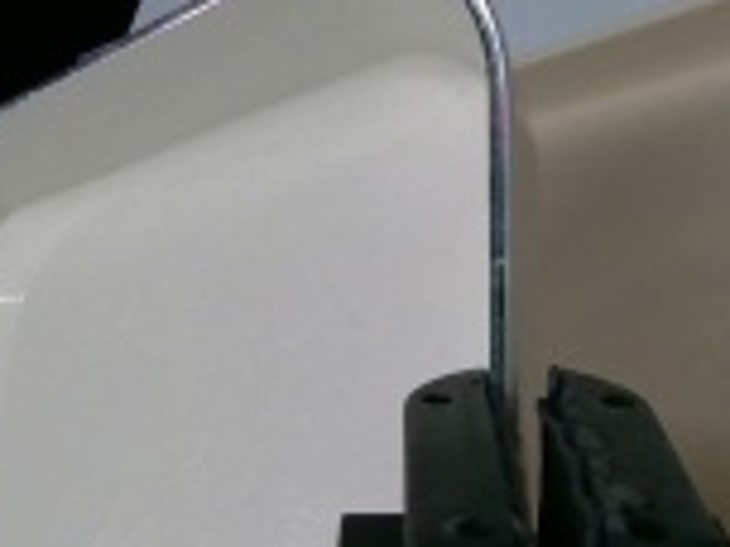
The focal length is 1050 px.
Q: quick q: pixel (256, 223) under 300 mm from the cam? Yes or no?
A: yes
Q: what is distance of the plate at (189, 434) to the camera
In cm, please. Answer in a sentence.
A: Measured from the camera, the plate at (189, 434) is 17.1 cm away.
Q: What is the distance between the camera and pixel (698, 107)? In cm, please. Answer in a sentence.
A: Pixel (698, 107) sits 20.3 cm from the camera.
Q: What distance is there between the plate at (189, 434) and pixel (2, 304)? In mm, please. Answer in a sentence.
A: The plate at (189, 434) and pixel (2, 304) sit about 74 mm from each other.
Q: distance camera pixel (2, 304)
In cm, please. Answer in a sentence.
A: In camera coordinates, pixel (2, 304) has a depth of 22.4 cm.
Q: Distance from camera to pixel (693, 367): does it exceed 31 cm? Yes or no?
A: no
